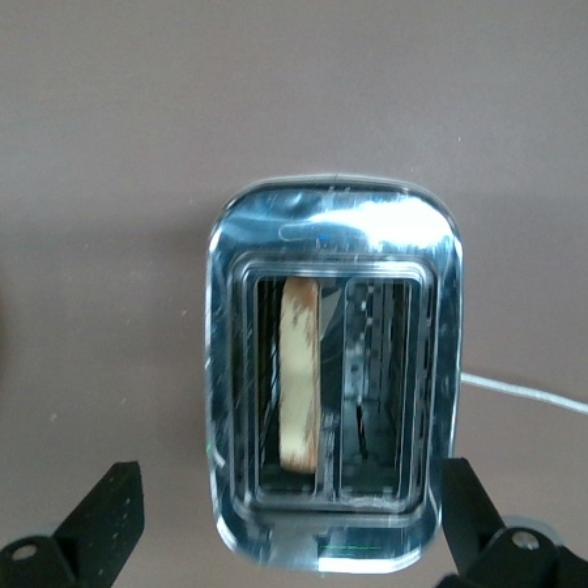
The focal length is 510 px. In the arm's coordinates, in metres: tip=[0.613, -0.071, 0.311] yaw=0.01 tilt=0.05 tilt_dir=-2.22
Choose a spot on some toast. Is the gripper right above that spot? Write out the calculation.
Toast: pixel (299, 375)
Going straight down, the gripper lands at: (311, 358)
Error right in the image ≈ -0.006 m
Error up in the image ≈ -0.011 m
Image right, in the arm's axes = (cos(yaw), sin(yaw)) = (cos(0.01), sin(0.01)) = (1.000, 0.010)
Image up, in the arm's axes = (-sin(yaw), cos(yaw)) = (-0.010, 1.000)
Move = error right × image right + error up × image up = -0.006 × (1.000, 0.010) + (-0.011) × (-0.010, 1.000) = (-0.006, -0.011) m
Target = tip + move = (0.613, -0.071) + (-0.006, -0.011) = (0.607, -0.082) m
Length of the move = √((-0.006)² + (-0.011)²) = 0.013 m
Lined up (within 0.02 m)? 0.013 < 0.02, so yes
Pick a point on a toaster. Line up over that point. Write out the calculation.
Toaster: pixel (335, 367)
Going straight down, the gripper lands at: (311, 358)
Error right in the image ≈ 0.013 m
Error up in the image ≈ -0.013 m
Image right, in the arm's axes = (cos(yaw), sin(yaw)) = (cos(0.01), sin(0.01)) = (1.000, 0.010)
Image up, in the arm's axes = (-sin(yaw), cos(yaw)) = (-0.010, 1.000)
Move = error right × image right + error up × image up = 0.013 × (1.000, 0.010) + (-0.013) × (-0.010, 1.000) = (0.013, -0.013) m
Target = tip + move = (0.613, -0.071) + (0.013, -0.013) = (0.626, -0.084) m
Length of the move = √(0.013² + (-0.013)²) = 0.018 m
Lined up before moving (within 0.02 m)? 0.018 < 0.02, so yes
